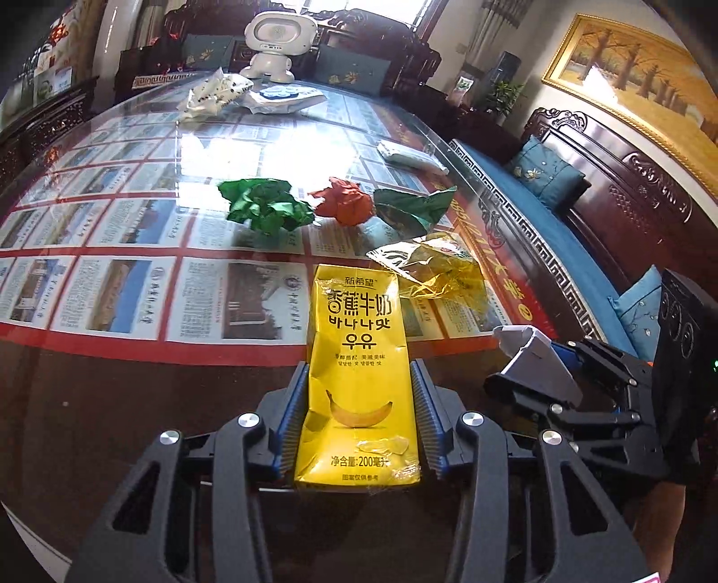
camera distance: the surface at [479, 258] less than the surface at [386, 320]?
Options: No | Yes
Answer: No
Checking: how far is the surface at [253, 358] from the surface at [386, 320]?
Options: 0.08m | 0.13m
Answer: 0.08m
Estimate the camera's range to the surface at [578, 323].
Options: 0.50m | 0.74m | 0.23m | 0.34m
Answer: 0.34m
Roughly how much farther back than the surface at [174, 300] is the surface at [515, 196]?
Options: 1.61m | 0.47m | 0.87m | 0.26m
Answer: 0.87m
